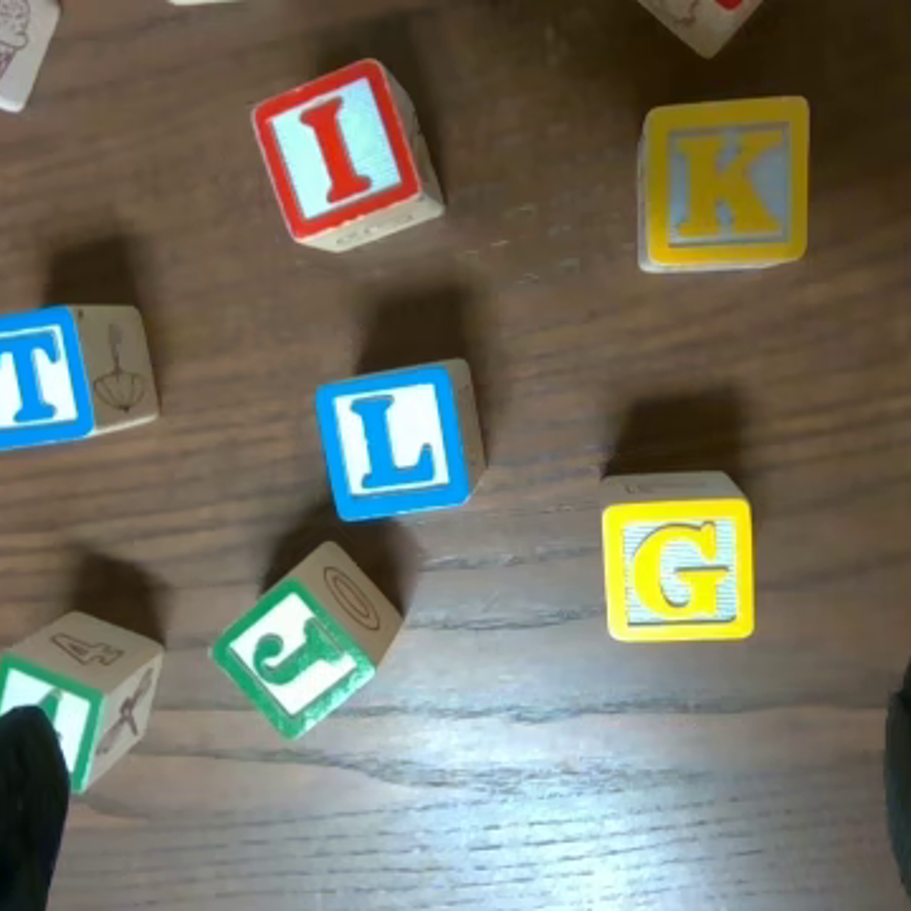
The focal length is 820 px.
Relative to the hand, does the yellow cube at (725, 148) fall on the left or right? Right
find the forward offset of the yellow cube at (725, 148) from the fingertips along the gripper's pointing direction
Answer in millimetres. About 95 millimetres
Is it an upward or downward move in the gripper's image to point at the yellow cube at (725, 148)? Up
